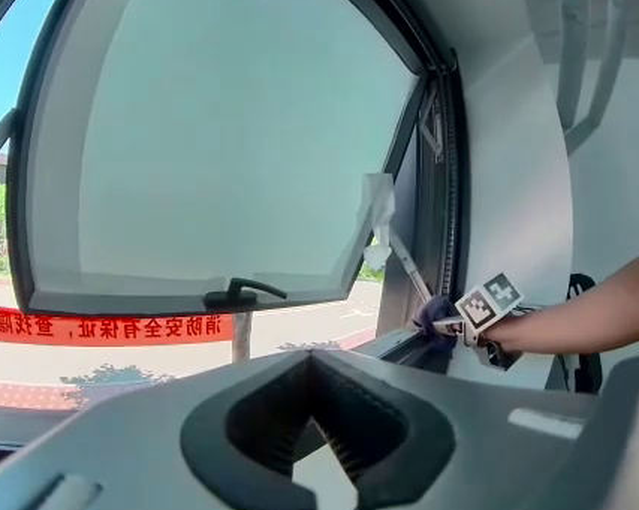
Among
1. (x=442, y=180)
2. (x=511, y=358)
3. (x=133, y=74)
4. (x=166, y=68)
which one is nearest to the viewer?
(x=133, y=74)

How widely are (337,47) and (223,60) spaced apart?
0.269m

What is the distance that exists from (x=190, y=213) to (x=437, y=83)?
0.744m

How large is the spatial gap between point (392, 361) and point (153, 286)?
0.459 m

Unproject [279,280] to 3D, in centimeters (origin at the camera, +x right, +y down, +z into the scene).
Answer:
(-10.2, 6.5, 56.2)

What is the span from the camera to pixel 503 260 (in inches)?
18.32

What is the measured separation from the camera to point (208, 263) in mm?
426

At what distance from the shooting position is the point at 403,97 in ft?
1.903

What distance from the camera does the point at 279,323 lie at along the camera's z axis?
4.182 meters

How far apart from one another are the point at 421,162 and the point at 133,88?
2.274 ft

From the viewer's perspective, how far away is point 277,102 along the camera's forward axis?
1.235 feet

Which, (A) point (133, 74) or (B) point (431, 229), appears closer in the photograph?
(A) point (133, 74)

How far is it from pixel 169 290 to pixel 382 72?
74.0cm

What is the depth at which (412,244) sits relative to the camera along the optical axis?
0.630 meters

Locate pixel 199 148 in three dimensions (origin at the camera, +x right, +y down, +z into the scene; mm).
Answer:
(-201, -178, 329)

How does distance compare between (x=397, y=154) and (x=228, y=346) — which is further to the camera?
(x=228, y=346)

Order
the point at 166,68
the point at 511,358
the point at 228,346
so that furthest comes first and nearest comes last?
the point at 228,346, the point at 511,358, the point at 166,68

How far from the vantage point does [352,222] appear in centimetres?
64.8

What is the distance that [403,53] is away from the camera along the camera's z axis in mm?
484

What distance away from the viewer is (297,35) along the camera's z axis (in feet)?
1.086

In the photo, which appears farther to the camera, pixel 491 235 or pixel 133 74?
pixel 491 235

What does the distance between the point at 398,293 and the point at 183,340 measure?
4198 mm

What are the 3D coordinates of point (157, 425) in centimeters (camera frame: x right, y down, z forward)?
(-4.5, 5.0, 4.8)
